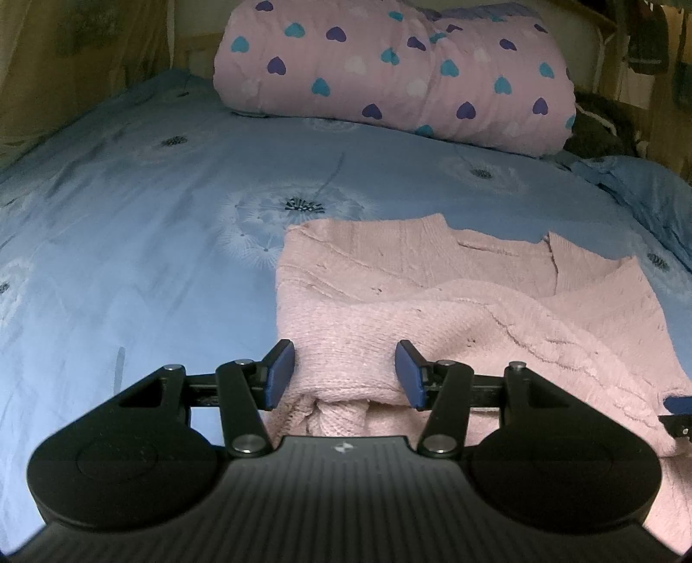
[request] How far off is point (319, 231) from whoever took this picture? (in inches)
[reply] 11.6 inches.
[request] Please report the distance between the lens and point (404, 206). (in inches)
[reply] 15.2 inches.
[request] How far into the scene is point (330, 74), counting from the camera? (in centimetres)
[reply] 57.6 centimetres.
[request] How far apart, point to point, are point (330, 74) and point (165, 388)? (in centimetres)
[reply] 66.4 centimetres.
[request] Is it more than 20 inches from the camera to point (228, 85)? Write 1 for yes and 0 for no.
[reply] 1
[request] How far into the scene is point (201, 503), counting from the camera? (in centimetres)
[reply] 4.1 centimetres.
